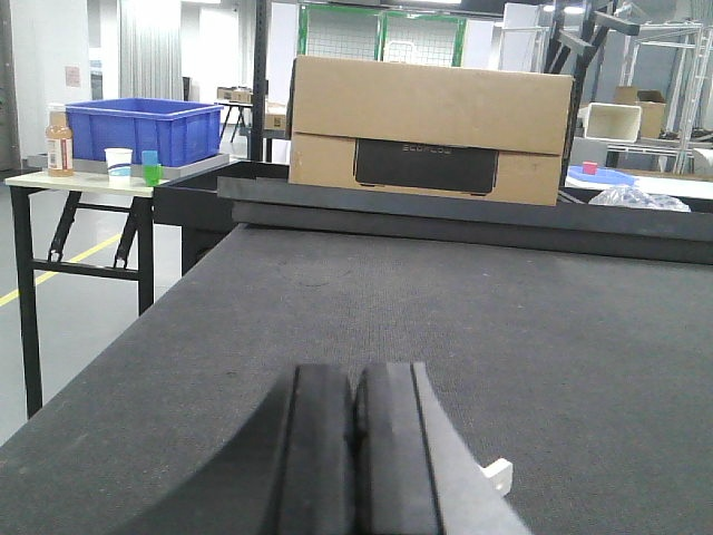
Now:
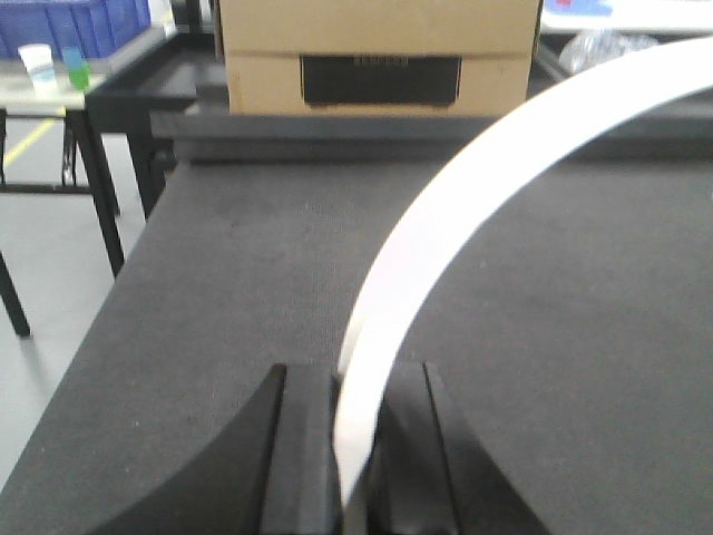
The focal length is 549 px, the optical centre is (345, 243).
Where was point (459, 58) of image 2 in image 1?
[497, 151]
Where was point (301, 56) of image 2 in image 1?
[357, 138]
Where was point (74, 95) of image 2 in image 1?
[144, 188]
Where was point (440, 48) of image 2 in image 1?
[479, 141]
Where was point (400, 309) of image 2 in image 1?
moved
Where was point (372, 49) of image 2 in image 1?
[419, 138]
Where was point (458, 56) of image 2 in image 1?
[496, 149]
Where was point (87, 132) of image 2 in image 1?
[148, 219]
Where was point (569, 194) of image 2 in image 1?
[604, 274]
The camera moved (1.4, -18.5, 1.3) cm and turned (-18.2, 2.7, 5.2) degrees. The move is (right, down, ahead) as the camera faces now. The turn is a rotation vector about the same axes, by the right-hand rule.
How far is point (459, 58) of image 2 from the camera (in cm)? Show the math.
Same point in image 1: (497, 151)
Lens distortion: small
With the camera's turn undone = (497, 151) rotated by (18.2, -2.7, -5.2) degrees = (467, -57)
Shift in y = -57 − 58 = -115 px
Pixels from centre = -57 − 243 = -300 px
Depth = (focal length × move down − pixels from centre × move ahead) ÷ shift = (549 × (-18.5) − (-300) × 1.3) ÷ (-115) = (-10156.5 − (-390)) ÷ (-115) = -9766.5 ÷ (-115) = 84.9 cm
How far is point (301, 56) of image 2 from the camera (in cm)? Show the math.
Same point in image 1: (357, 138)
Lens distortion: small
With the camera's turn undone = (357, 138) rotated by (18.2, -2.7, -5.2) degrees = (311, -61)
Shift in y = -61 − 56 = -117 px
Pixels from centre = -61 − 243 = -304 px
Depth = (focal length × move down − pixels from centre × move ahead) ÷ shift = (549 × (-18.5) − (-304) × 1.3) ÷ (-117) = (-10156.5 − (-395.2)) ÷ (-117) = -9761.3 ÷ (-117) = 83.4 cm
